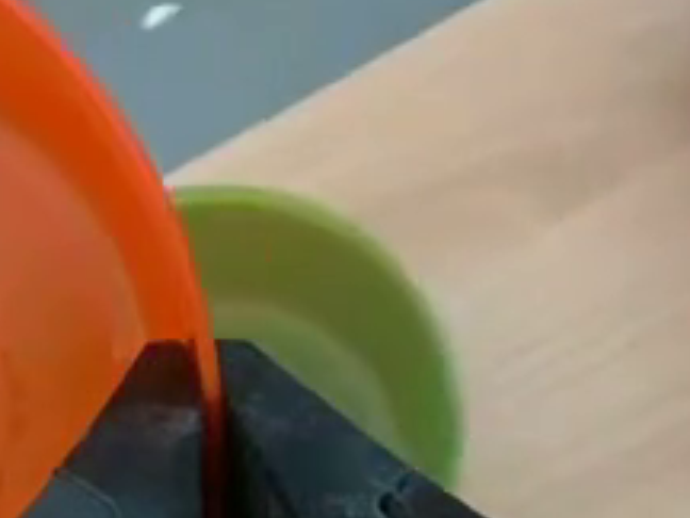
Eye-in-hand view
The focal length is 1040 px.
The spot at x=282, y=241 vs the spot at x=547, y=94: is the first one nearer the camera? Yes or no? Yes
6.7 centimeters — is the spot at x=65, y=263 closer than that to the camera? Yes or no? No
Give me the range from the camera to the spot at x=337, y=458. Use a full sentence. The spot at x=337, y=458 appears at a camera distance of 7.7 centimeters.
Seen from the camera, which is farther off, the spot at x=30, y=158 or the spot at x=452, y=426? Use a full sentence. Given the spot at x=30, y=158 and the spot at x=452, y=426, the farther one from the lens is the spot at x=452, y=426.
